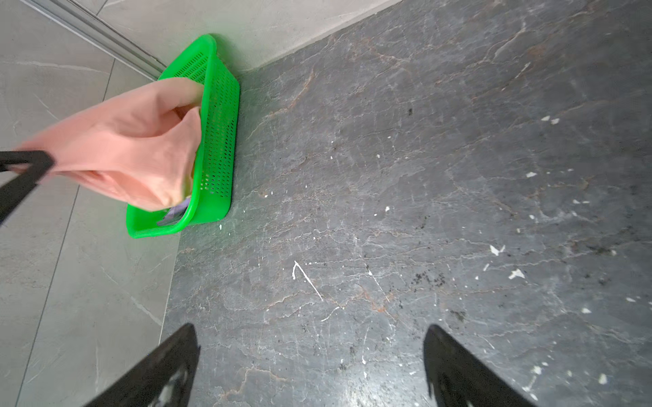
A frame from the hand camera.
Prompt: Which is the more faraway one, the spot at pixel column 303, row 239 or the dark stone table at column 388, row 176? Answer in a sentence.
Response: The spot at pixel column 303, row 239 is more distant.

Prompt: I'd like the distance from the camera to the spot at pixel column 67, row 65. [centimeters] Tell me briefly.
Response: Estimated at 45.5 cm.

Prompt: Note to self: check how much farther the spot at pixel column 197, row 54 is from the camera than the spot at pixel column 555, row 260. [centimeters] Answer in a sentence.
Response: It's 28.3 cm farther away.

Prompt: Estimate depth: the spot at pixel column 481, row 64. [centimeters] Tell me briefly.
Response: Approximately 26.0 cm.

Prompt: Give the depth of the spot at pixel column 491, row 316 relative to the camera. [centimeters] Answer in a sentence.
Response: I'd say 21.2 cm.

Prompt: Please give distance of the spot at pixel column 555, row 260 from the spot at pixel column 481, row 64. [centimeters] Tell me briefly.
Response: Just about 20.6 cm.

Prompt: From where this photo was taken, how far away is the spot at pixel column 270, row 360, in centimeters? Answer in a sentence.
Response: The spot at pixel column 270, row 360 sits about 33.5 cm away.

